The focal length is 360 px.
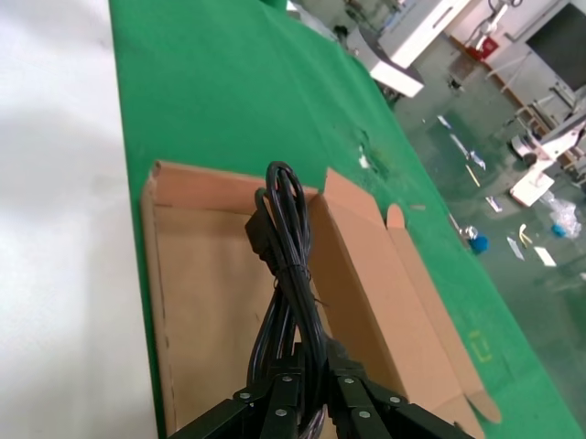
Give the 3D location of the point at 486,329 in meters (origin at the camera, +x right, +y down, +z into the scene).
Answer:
(0.284, 0.160, 0.528)

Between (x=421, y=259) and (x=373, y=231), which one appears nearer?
(x=373, y=231)

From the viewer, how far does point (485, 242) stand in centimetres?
234.1

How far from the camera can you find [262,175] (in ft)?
1.416

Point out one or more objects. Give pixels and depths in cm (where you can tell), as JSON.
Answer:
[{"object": "cord", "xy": [285, 248]}, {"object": "cardboard floor", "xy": [202, 303], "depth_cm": 29.4}]

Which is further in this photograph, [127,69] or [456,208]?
[456,208]

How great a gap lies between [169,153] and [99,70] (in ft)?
0.373

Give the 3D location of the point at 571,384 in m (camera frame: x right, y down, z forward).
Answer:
(1.686, 0.991, 2.161)

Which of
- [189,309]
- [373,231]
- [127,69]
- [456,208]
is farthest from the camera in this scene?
[456,208]

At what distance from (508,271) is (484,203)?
0.697 metres

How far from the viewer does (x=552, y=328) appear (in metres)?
2.429

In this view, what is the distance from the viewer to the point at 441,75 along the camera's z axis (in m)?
4.792

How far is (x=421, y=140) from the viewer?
2.987 metres

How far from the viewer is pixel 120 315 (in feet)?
0.819

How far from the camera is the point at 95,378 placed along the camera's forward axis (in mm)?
221

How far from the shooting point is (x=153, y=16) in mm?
484

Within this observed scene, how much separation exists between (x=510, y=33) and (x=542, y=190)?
15.022 ft

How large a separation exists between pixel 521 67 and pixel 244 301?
7.779 metres
